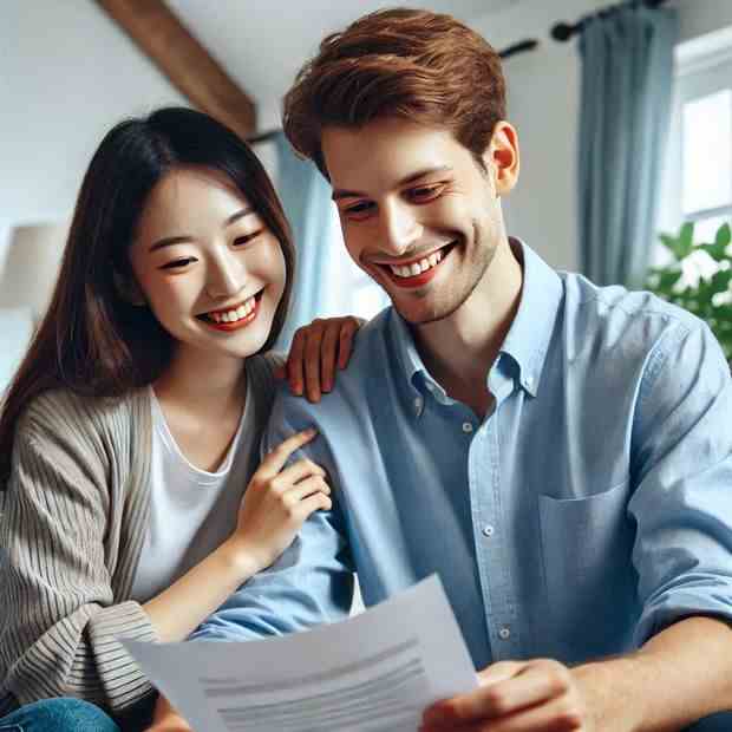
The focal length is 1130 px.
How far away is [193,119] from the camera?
1680 mm

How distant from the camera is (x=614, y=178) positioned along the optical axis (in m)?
3.47

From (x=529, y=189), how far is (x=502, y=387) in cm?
254

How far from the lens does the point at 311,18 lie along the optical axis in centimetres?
458

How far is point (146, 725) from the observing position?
1.38 metres

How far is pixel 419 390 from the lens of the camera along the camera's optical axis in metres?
1.54

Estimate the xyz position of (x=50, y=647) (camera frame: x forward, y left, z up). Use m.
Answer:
(1.39, 0.39, -0.35)

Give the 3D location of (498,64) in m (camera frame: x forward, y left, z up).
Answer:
(1.61, -0.19, 0.43)

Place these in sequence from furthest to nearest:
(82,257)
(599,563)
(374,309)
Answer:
(374,309) → (82,257) → (599,563)

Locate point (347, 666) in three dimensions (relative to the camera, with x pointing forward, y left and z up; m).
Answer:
(0.91, 0.01, -0.24)

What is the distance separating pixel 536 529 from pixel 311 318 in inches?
128

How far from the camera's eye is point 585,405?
1.43 meters

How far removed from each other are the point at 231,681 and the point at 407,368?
2.21 feet

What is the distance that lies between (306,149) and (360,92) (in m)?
0.20

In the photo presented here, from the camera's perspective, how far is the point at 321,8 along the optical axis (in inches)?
177

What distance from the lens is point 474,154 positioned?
1.51 m

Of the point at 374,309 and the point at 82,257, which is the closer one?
the point at 82,257

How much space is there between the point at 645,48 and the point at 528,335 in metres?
2.29

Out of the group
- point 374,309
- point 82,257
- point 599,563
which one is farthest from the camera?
point 374,309

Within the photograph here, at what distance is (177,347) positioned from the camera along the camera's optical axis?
172 centimetres

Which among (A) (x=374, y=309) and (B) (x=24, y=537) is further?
(A) (x=374, y=309)

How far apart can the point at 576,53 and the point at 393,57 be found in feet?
8.24
